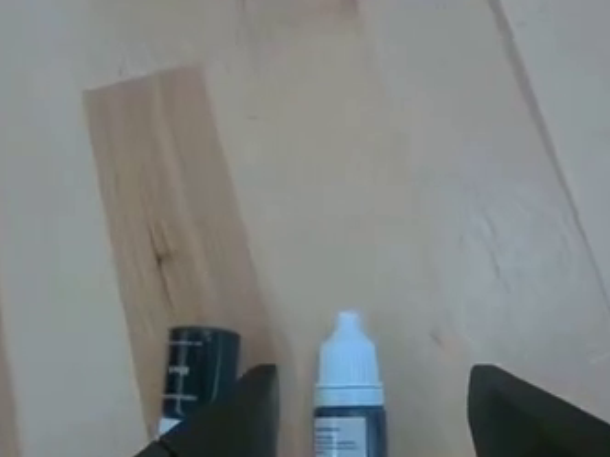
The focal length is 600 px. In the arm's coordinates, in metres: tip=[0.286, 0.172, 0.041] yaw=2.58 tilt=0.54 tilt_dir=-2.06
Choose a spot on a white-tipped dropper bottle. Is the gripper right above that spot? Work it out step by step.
White-tipped dropper bottle: pixel (348, 435)
Going straight down, the gripper lands at: (368, 388)
Error right in the image ≈ -0.005 m
Error up in the image ≈ -0.011 m
Image right, in the arm's axes = (cos(yaw), sin(yaw)) = (cos(2.58), sin(2.58)) = (-0.846, 0.533)
Image up, in the arm's axes = (-sin(yaw), cos(yaw)) = (-0.533, -0.846)
Move = error right × image right + error up × image up = -0.005 × (-0.846, 0.533) + (-0.011) × (-0.533, -0.846) = (0.010, 0.007) m
Target = tip + move = (0.286, 0.172) + (0.010, 0.007) = (0.296, 0.179) m
Distance to move = √(0.010² + 0.007²) = 0.012 m
Lined up (within 0.02 m)? 0.012 < 0.02, so yes
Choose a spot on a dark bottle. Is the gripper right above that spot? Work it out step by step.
Dark bottle: pixel (199, 380)
Going straight down, the gripper lands at: (368, 388)
Error right in the image ≈ -0.043 m
Error up in the image ≈ 0.003 m
Image right, in the arm's axes = (cos(yaw), sin(yaw)) = (cos(2.58), sin(2.58)) = (-0.846, 0.533)
Image up, in the arm's axes = (-sin(yaw), cos(yaw)) = (-0.533, -0.846)
Move = error right × image right + error up × image up = -0.043 × (-0.846, 0.533) + 0.003 × (-0.533, -0.846) = (0.035, -0.025) m
Target = tip + move = (0.286, 0.172) + (0.035, -0.025) = (0.321, 0.147) m
Distance to move = √(0.035² + (-0.025)²) = 0.043 m
Lined up (within 0.02 m)? 0.043 ≥ 0.02, so no
